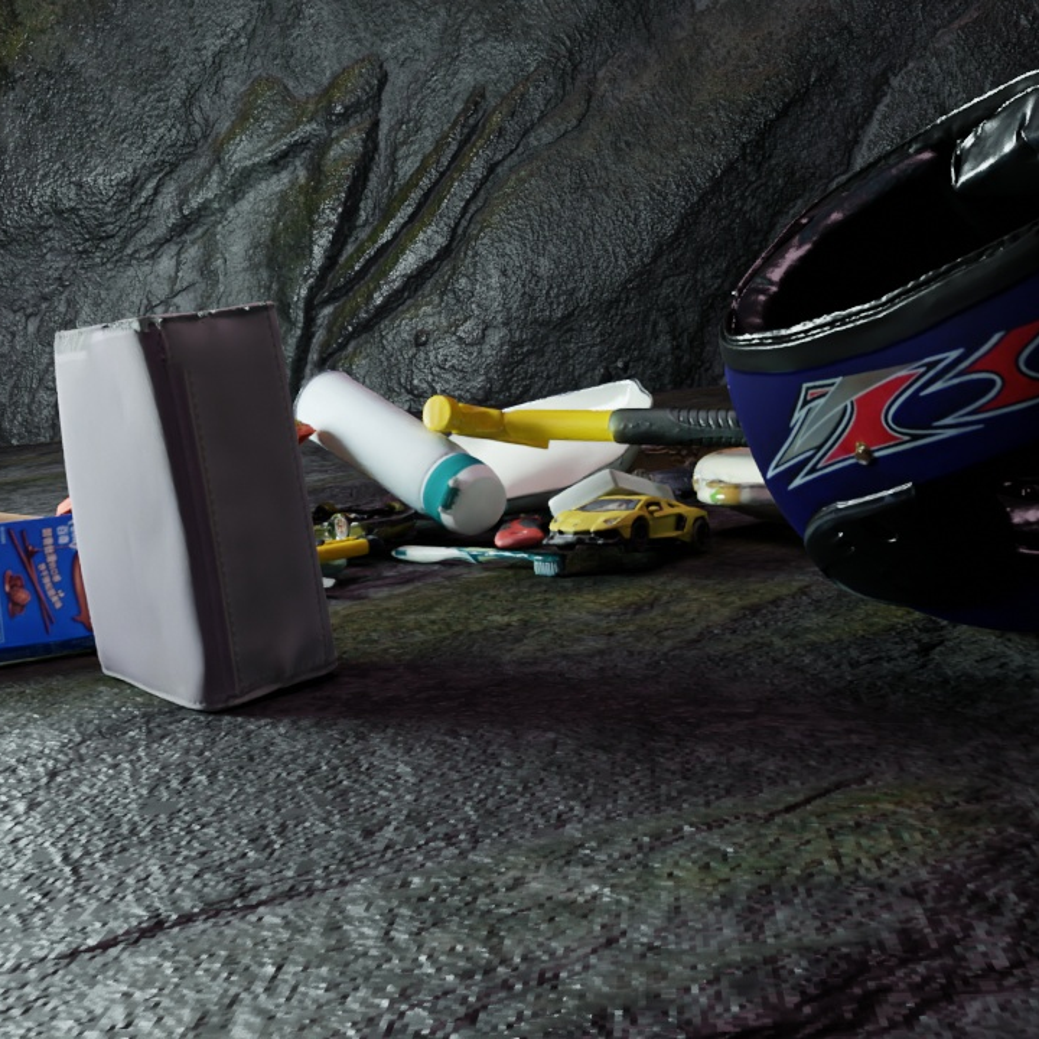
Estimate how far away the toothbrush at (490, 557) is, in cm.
97.6
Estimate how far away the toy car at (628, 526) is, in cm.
93.4
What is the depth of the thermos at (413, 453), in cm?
111.3
